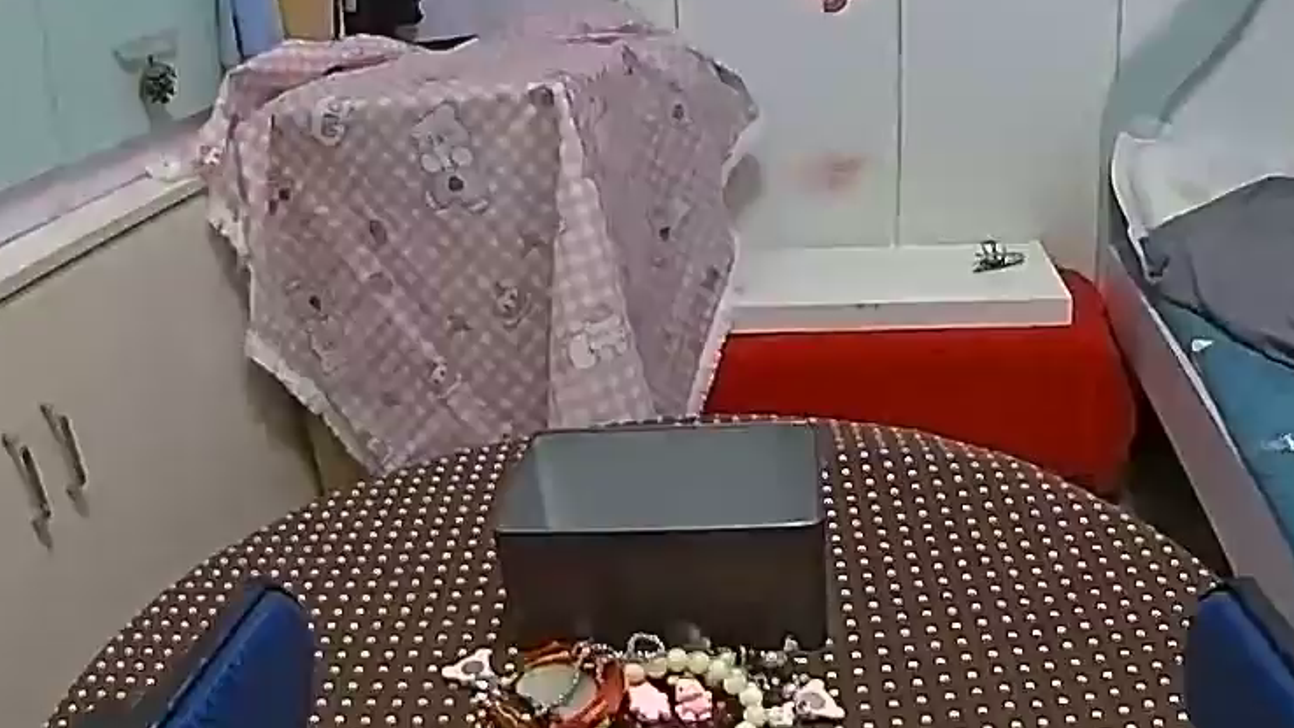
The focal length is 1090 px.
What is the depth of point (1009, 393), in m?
1.692
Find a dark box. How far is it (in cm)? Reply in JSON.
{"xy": [684, 532], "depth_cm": 44.7}
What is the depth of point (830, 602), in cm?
49.7
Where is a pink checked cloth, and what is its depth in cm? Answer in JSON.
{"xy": [490, 239], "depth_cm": 126.4}
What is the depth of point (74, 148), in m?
1.084
